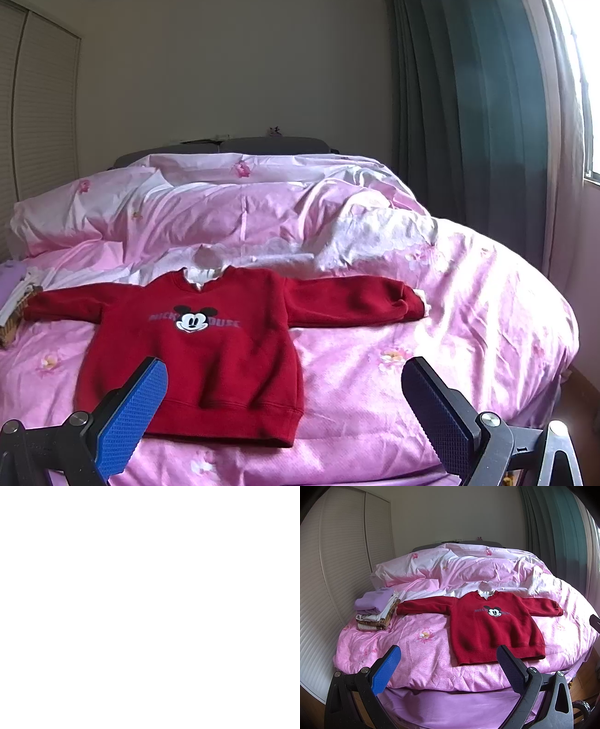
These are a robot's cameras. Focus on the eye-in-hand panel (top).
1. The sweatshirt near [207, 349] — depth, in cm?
40.4 centimeters
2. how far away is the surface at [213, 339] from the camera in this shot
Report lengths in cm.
42.3 centimeters
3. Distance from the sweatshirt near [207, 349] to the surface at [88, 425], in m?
0.377 meters
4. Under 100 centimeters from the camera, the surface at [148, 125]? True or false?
false
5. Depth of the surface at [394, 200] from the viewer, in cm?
85.9 centimeters
